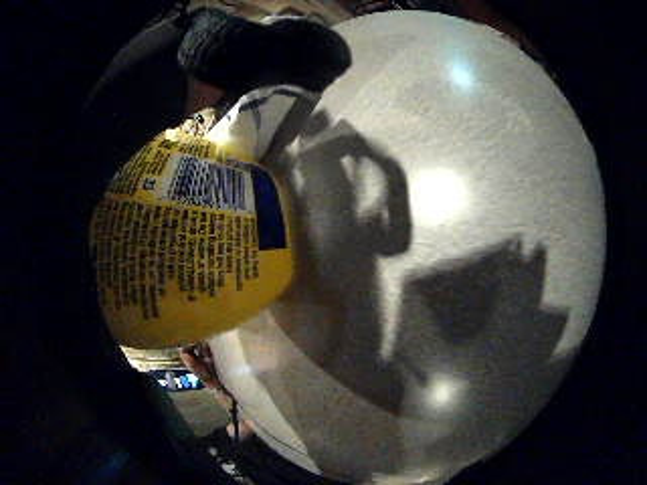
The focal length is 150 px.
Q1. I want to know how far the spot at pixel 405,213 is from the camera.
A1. 4.5 cm, roughly.

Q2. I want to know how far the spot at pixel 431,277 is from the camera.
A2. 3.8 cm, roughly.

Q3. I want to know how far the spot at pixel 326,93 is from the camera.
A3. 7.4 cm, roughly.

